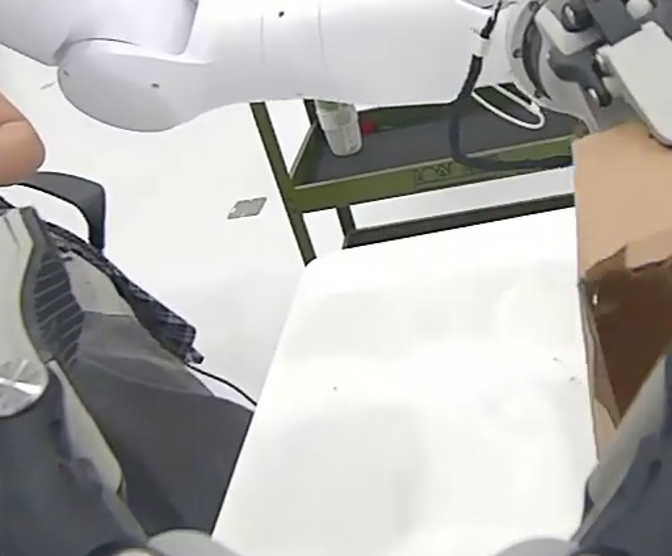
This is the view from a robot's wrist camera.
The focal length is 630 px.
Estimate the true distance between point x=158, y=346 and point x=274, y=251. Answer in inches. A rough figure will do. Spell it out. forty-three inches
Estimate the true distance between point x=654, y=397 and point x=47, y=502. Answer in inches. A rough figure will do. Spell it out. three inches
Estimate the true distance between point x=171, y=168 and point x=440, y=95. Answer in inches. A rough figure will do. Spell it out. ninety-four inches
Can you tell how far point x=654, y=397 is from the camera (inches)? A rough figure will do. Spell it out. three inches
How far does point x=440, y=95 lie from the point of view of this shot (inches)? A rough figure will do. Spell it out. fifteen inches
So how far away from us is point x=47, y=502 in this picture (inches)? A rough figure will do. Spell it out. three inches
Work out how far point x=158, y=346 is from the camera's viewpoint. Answer in inches. A rough figure will do. Spell it out. thirty inches
